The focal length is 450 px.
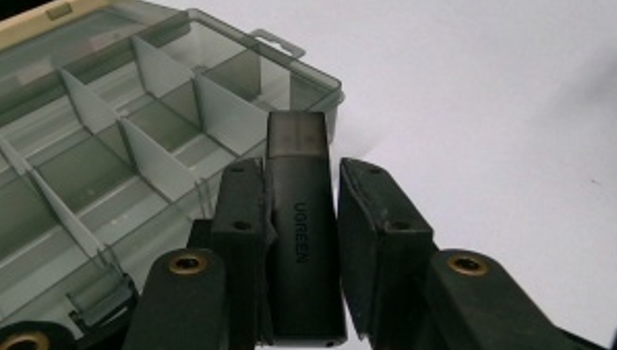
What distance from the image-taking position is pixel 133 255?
0.177m

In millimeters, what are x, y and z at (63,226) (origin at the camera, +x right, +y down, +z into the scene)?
(-124, 26, 215)

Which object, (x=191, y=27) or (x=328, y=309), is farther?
(x=191, y=27)

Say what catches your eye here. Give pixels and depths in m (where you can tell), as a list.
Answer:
- box (40, 156)
- small black rectangular block (301, 249): 0.091 m

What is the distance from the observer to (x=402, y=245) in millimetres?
77

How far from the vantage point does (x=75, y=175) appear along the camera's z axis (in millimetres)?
212

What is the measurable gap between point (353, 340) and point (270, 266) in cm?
11.3

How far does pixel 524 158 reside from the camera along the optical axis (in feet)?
0.876

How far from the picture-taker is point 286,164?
10.2 centimetres

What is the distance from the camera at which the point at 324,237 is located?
0.307 ft

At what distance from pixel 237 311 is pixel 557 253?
0.196m

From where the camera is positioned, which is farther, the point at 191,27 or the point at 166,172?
the point at 191,27

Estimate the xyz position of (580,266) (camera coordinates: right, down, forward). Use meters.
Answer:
(0.126, 0.043, 0.218)

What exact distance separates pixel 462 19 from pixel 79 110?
0.974 ft

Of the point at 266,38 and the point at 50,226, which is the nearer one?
the point at 50,226

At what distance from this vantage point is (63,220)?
0.667ft

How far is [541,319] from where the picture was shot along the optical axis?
6.2cm

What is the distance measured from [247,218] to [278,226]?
1.5 cm
